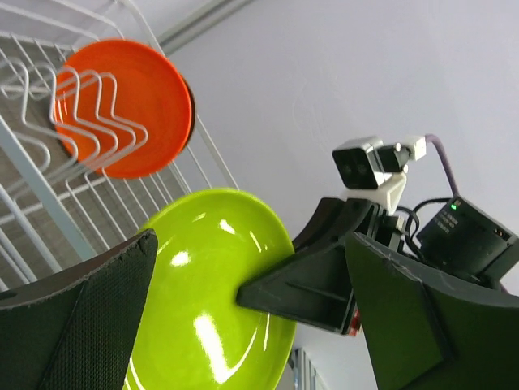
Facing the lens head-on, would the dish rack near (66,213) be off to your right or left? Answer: Right.
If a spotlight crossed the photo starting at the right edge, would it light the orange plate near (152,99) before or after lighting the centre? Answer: After.
